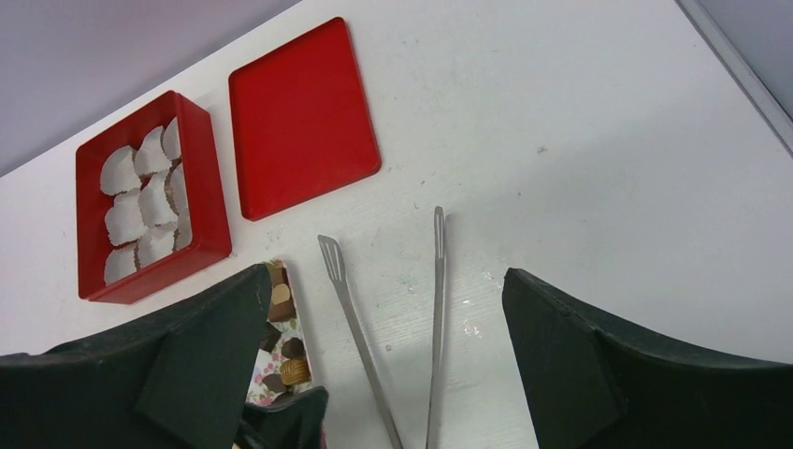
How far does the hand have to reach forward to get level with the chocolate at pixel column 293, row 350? ~0.096 m
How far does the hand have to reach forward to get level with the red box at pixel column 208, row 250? ~0.216 m
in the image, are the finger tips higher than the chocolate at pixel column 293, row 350 yes
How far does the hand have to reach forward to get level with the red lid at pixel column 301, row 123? ~0.371 m
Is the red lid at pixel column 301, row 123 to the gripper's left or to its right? left
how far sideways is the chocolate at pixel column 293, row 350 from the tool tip left: 0.106 m
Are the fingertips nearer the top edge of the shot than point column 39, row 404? yes
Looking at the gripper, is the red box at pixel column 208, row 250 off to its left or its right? left
